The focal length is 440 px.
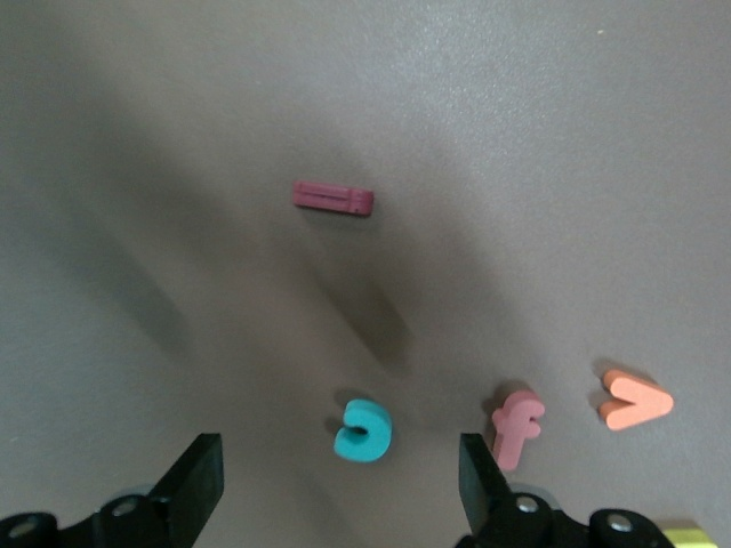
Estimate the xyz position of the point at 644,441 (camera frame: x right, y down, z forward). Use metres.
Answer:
(0.112, 0.066, 0.178)

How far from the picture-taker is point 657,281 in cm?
16.0

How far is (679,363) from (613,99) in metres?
0.102

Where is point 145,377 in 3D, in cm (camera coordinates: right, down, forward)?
(-9.4, 4.1, 18.5)

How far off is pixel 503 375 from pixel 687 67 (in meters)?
0.121

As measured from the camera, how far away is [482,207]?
157 mm

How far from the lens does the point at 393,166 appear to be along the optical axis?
155 millimetres

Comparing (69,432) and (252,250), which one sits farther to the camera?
(69,432)

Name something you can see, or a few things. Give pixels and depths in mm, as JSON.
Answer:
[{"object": "salmon f-shaped letter", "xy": [516, 425], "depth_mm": 172}]

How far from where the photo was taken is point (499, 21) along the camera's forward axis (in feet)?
0.460

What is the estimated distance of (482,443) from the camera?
141 millimetres

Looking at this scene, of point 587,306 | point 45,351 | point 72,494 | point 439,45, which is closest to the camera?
point 439,45

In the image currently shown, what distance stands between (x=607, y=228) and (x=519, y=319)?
44mm

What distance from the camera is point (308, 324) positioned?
17.4 cm

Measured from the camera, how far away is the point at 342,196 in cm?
15.3

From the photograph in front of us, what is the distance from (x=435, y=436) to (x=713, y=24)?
171 millimetres

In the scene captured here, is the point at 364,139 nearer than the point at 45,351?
Yes

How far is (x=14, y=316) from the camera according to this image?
182mm
